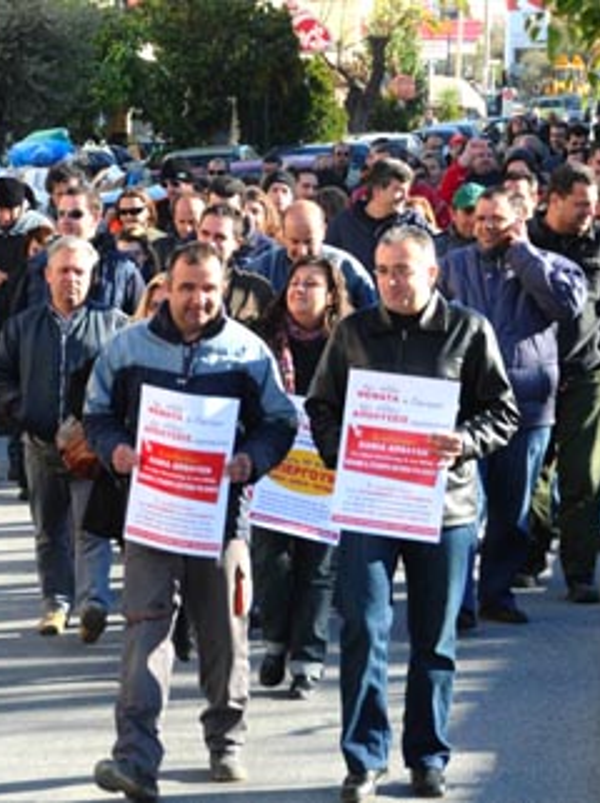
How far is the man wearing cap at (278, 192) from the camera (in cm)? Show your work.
Endpoints: (280, 171), (280, 214)
Real size ≈ 28.5 cm
Apparent size = 214 - 171 = 43 px
Focal length ≈ 2570 px
Depth = focal length · real size / apparent size = 2570 · 28.5 / 43 = 1703.4 cm
